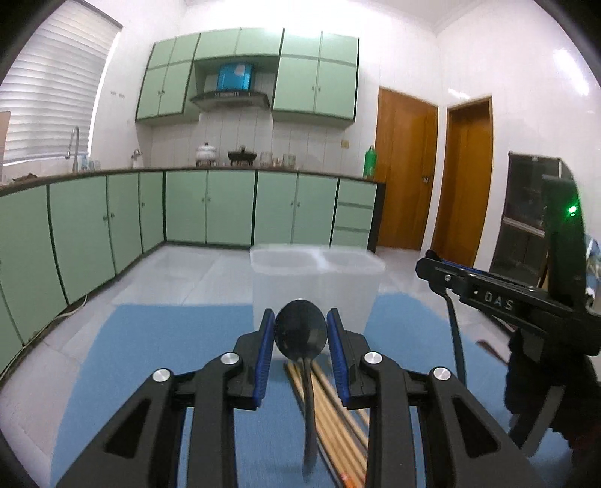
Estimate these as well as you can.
In three-dimensional space, how far apart are the point at (x=348, y=96) and the point at (x=110, y=261)? No need to be exact.
Answer: That's roughly 8 feet.
Need to know how much deeper the point at (x=390, y=145) is than the blue mat at (x=158, y=345). No need to be exact. Not visible? Then just say 'unknown'.
Answer: Roughly 7 feet farther from the camera.
Check: the point at (x=254, y=91) nearer than 9 feet to camera?
Answer: Yes
